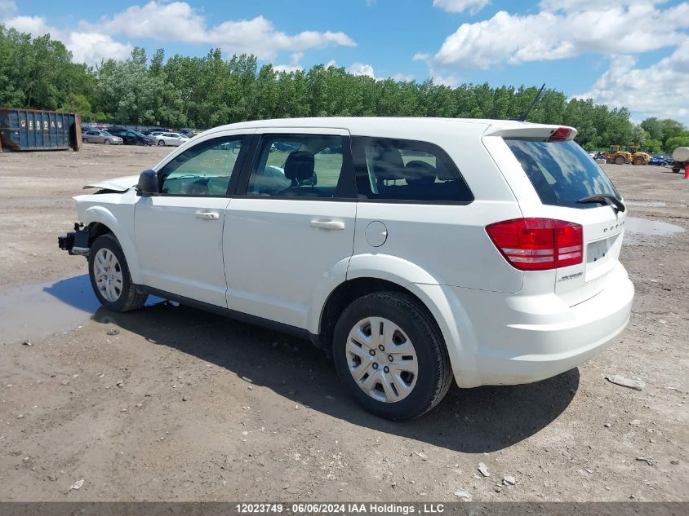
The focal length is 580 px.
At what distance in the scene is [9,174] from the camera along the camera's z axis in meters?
20.9

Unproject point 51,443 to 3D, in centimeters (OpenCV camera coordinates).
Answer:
(-172, 109, 341)

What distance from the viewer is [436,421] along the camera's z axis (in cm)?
377

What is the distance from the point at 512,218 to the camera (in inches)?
125

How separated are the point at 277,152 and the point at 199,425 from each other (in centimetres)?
207

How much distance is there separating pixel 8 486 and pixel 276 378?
1.86 meters

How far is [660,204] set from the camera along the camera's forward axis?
63.2ft

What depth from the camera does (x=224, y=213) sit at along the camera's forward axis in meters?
4.49

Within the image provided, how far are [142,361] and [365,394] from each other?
1.94 m

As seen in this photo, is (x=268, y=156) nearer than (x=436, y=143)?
No

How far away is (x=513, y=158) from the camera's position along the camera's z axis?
3395mm

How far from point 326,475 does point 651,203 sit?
64.2ft

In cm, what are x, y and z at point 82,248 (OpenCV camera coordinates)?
(-267, -10, 591)

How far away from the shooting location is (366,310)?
368cm

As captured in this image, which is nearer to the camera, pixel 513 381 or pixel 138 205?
pixel 513 381

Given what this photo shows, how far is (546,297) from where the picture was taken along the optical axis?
3.22m

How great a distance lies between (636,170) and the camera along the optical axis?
54.3 metres

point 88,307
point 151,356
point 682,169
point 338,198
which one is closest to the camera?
point 338,198

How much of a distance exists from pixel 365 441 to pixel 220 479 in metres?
0.90

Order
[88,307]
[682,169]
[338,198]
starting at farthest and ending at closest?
[682,169], [88,307], [338,198]

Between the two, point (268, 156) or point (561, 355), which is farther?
point (268, 156)

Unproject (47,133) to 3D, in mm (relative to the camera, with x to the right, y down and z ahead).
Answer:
(-17147, -7219, 33519)

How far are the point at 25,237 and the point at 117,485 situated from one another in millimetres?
7445
